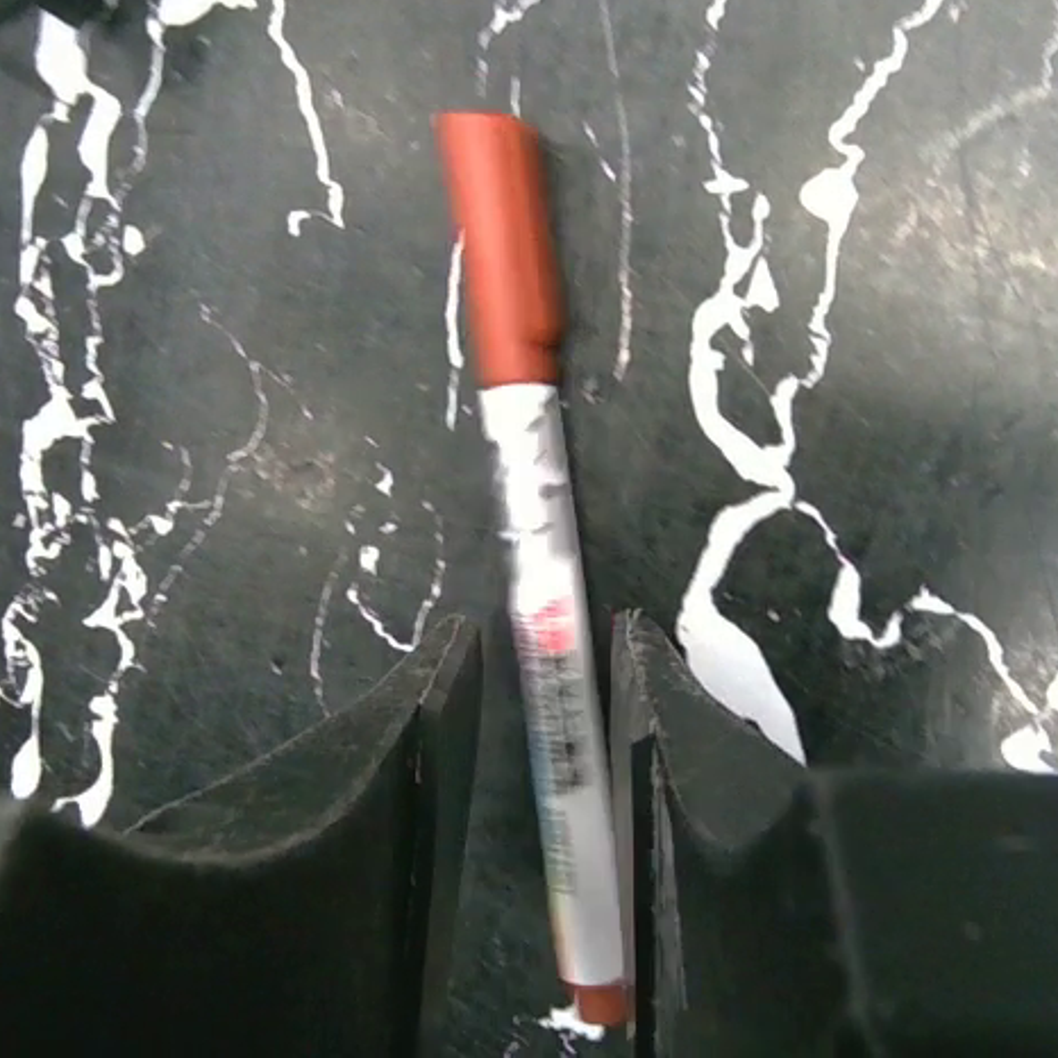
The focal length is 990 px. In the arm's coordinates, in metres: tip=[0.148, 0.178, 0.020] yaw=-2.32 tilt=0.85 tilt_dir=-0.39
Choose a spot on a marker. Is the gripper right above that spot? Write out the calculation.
Marker: at (489, 144)
Going straight down, the gripper lands at: (543, 640)
Gap right in the image: about -0.004 m
Gap up in the image: about 0.072 m
Image right, in the arm's axes = (cos(yaw), sin(yaw)) = (cos(-2.32), sin(-2.32)) = (-0.681, -0.732)
Image up, in the arm's axes = (-sin(yaw), cos(yaw)) = (0.732, -0.681)
Move = gap right * image right + gap up * image up = -0.004 * (-0.681, -0.732) + 0.072 * (0.732, -0.681) = (0.055, -0.046) m
Goal = tip + move = (0.148, 0.178) + (0.055, -0.046) = (0.203, 0.132) m
Length of the move = sqrt(0.055^2 + (-0.046)^2) = 0.072 m
Lined up (within 0.02 m)? 0.072 >= 0.02, so no
